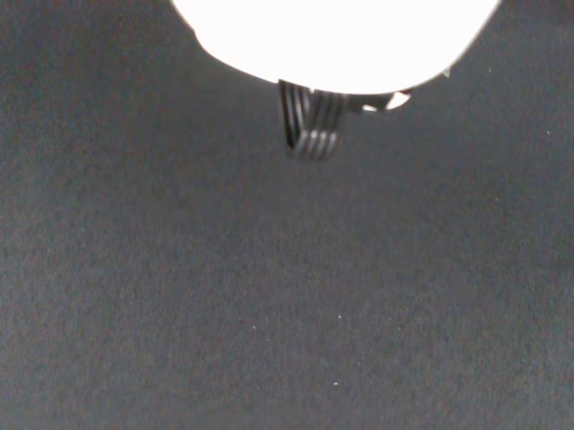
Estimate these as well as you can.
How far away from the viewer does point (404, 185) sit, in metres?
Around 0.236 metres.
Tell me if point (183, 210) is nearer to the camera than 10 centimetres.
no
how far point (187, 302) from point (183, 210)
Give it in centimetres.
approx 4.2 centimetres
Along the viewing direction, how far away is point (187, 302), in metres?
The depth is 0.248 metres.
